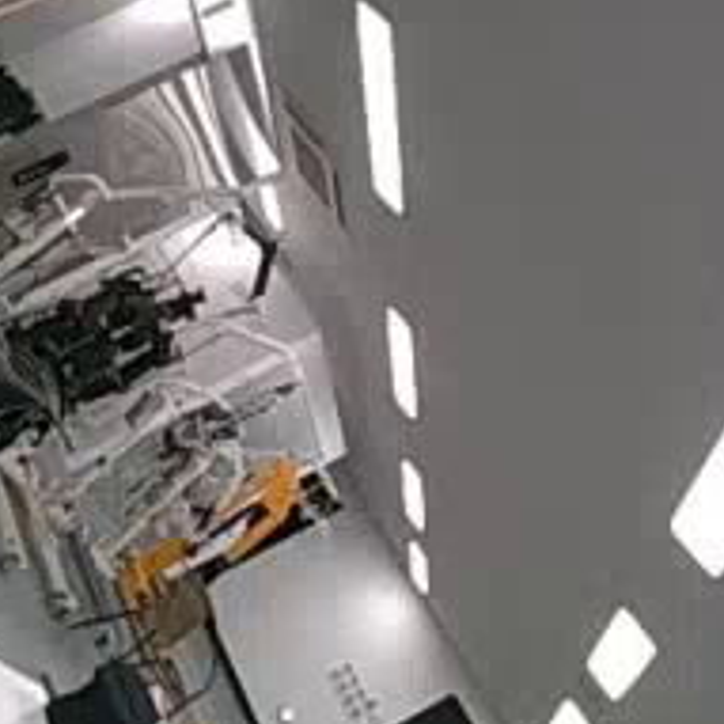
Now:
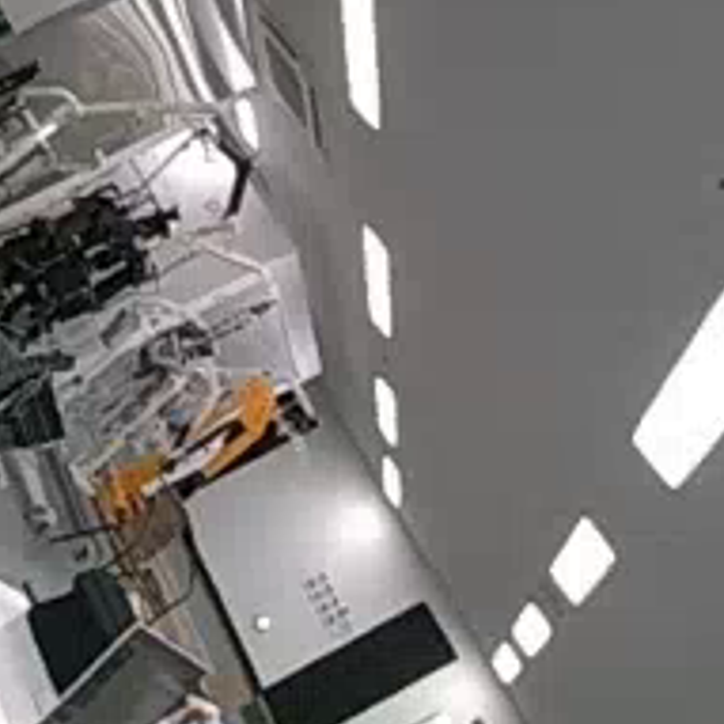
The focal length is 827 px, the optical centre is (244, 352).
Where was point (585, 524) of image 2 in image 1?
[623, 616]
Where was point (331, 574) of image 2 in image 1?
[357, 664]
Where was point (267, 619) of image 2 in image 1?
[290, 712]
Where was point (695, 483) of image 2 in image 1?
out of view
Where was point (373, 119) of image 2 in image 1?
[396, 203]
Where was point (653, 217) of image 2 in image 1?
[682, 300]
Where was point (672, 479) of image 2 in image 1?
[713, 568]
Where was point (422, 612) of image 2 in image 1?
[452, 706]
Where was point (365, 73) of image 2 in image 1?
[388, 159]
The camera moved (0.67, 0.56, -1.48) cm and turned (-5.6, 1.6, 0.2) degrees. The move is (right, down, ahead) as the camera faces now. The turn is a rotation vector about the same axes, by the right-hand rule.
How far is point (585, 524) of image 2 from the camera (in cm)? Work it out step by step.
In image 1: (623, 616)
Lens distortion: small
With the camera's turn undone = (623, 616) rotated by (5.6, -1.6, -0.2) degrees = (587, 526)
Disparity in x = 587 - 585 = 2 px, too small to triangulate
Depth by eye ≈ 453.1 cm
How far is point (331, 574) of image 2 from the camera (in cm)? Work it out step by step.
In image 1: (357, 664)
Lens distortion: small
With the camera's turn undone = (357, 664) rotated by (5.6, -1.6, -0.2) degrees = (331, 573)
Disparity in y = 573 - 574 = -1 px, too small to triangulate
Depth by eye ≈ 788.3 cm
